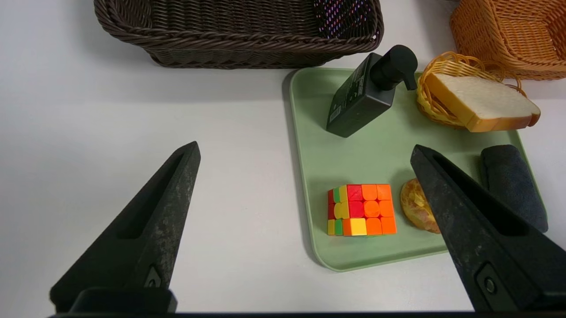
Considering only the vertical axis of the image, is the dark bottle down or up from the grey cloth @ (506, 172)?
up

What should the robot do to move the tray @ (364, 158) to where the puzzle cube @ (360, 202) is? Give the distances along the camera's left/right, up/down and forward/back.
left 1.1in / down 1.9in / back 3.2in

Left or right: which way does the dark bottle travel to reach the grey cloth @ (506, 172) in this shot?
right

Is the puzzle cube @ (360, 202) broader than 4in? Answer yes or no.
no

